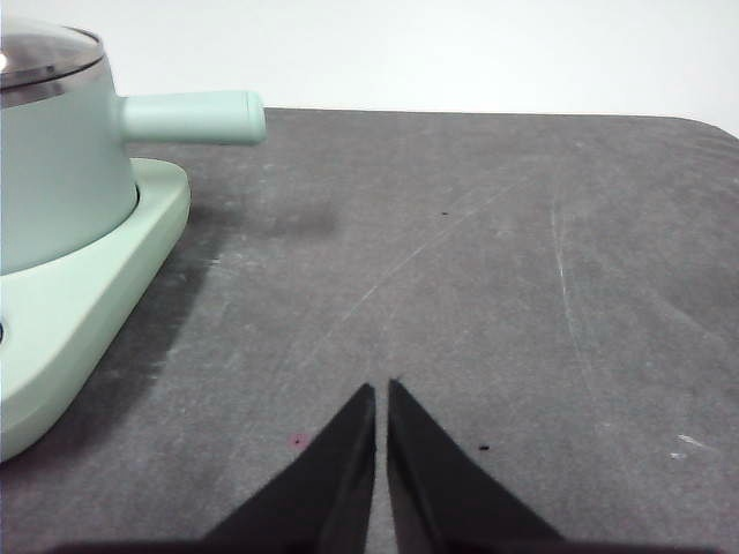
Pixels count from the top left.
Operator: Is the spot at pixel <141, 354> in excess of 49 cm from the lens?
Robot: no
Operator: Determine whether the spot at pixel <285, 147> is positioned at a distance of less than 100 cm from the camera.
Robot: yes
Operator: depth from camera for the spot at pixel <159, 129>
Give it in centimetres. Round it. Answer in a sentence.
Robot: The photo places the spot at pixel <159, 129> at a depth of 30 cm.
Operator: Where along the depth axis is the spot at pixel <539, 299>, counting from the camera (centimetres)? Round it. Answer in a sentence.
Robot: In camera coordinates, the spot at pixel <539, 299> has a depth of 35 cm.
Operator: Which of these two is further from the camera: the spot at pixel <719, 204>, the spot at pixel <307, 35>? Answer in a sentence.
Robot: Checking the spot at pixel <719, 204> against the spot at pixel <307, 35>, the farther from the camera turns out to be the spot at pixel <307, 35>.
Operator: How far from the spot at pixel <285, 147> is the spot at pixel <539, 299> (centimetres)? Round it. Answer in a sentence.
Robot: The vector from the spot at pixel <539, 299> to the spot at pixel <285, 147> has a length of 34 cm.
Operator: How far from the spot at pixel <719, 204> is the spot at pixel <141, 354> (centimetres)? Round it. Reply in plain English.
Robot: Straight-line distance, the spot at pixel <141, 354> to the spot at pixel <719, 204>: 50 cm.
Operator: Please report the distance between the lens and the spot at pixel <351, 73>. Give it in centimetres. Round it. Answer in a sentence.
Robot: The spot at pixel <351, 73> lies at roughly 67 cm from the camera.
